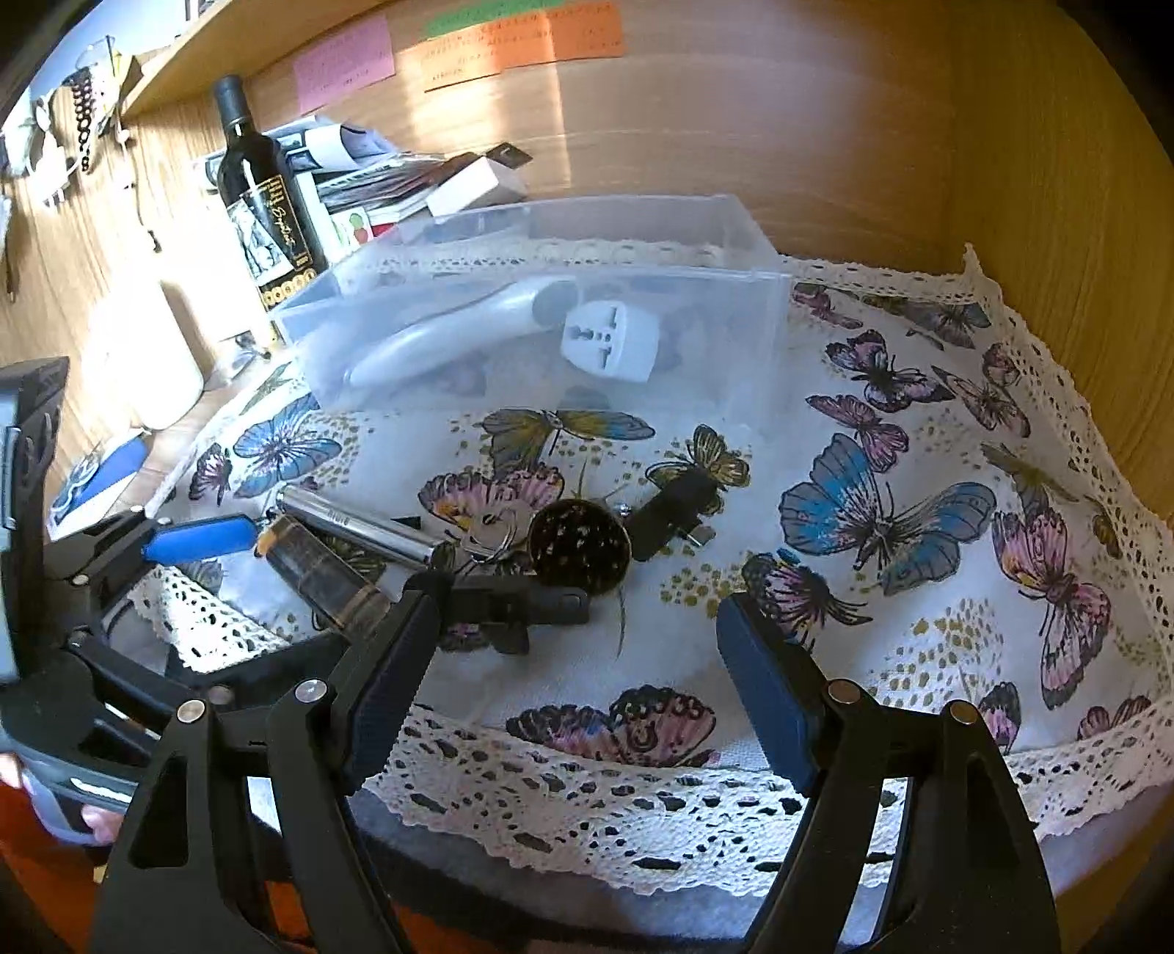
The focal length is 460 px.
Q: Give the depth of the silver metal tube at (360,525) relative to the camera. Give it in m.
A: 0.162 m
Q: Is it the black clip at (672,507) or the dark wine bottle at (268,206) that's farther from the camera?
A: The dark wine bottle
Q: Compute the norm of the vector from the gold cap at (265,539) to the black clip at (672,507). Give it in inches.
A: 6.8 in
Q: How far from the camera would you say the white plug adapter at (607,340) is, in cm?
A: 18.1 cm
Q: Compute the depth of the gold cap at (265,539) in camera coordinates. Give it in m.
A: 0.164 m
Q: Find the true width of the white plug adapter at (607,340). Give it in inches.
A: 1.6 in
